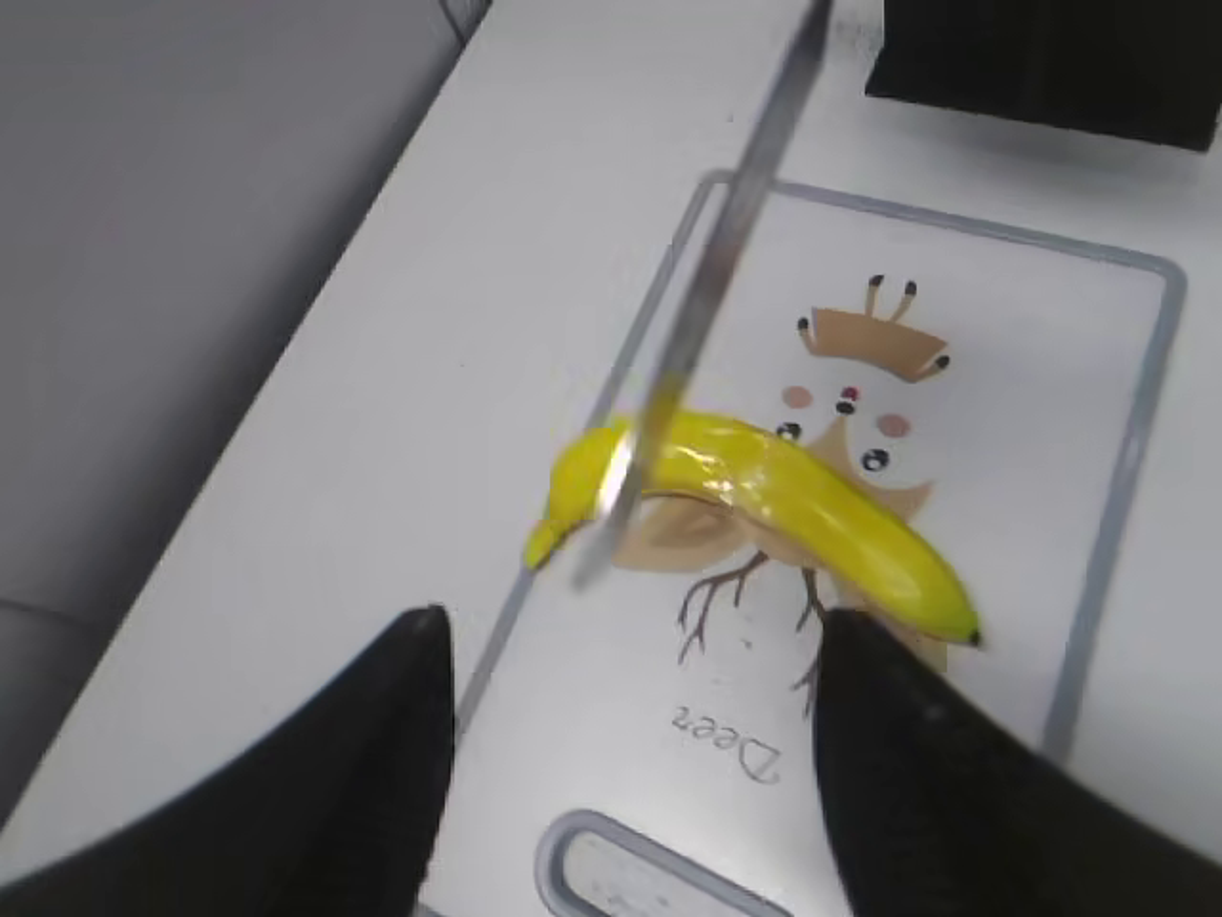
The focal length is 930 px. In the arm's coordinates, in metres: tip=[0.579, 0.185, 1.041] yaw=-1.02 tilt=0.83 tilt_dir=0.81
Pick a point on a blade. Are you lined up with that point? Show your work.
Blade: at (699, 342)
Spot straight below the gripper: (808, 808)
Gap right in the image ≈ -0.031 m
Gap up in the image ≈ 0.189 m
Image right, in the arm's axes = (cos(yaw), sin(yaw)) = (cos(-1.02), sin(-1.02)) = (0.523, -0.852)
Image up, in the arm's axes = (-sin(yaw), cos(yaw)) = (0.852, 0.523)
Move = gap right × image right + gap up × image up = -0.031 × (0.523, -0.852) + 0.189 × (0.852, 0.523) = (0.145, 0.125) m
New position = tip + move = (0.579, 0.185) + (0.145, 0.125) = (0.724, 0.310) m
Distance to move = √(0.145² + 0.125²) = 0.191 m
Lined up (within 0.02 m)? 0.191 ≥ 0.02, so no
